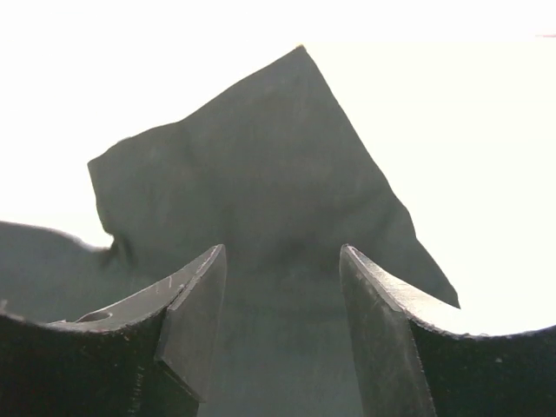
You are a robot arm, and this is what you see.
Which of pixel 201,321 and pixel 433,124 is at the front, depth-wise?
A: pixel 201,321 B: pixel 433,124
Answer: A
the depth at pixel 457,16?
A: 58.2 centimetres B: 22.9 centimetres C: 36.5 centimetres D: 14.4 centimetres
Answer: B
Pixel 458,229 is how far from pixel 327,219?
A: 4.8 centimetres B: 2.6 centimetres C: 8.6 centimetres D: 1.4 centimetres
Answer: C
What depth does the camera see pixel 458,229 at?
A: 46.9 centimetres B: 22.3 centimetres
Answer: B
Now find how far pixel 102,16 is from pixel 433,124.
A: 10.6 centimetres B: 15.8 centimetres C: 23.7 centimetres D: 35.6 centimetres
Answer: C
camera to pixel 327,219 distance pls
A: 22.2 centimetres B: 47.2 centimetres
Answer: A
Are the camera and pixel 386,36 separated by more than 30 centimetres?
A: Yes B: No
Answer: B
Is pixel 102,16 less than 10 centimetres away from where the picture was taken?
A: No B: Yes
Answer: A
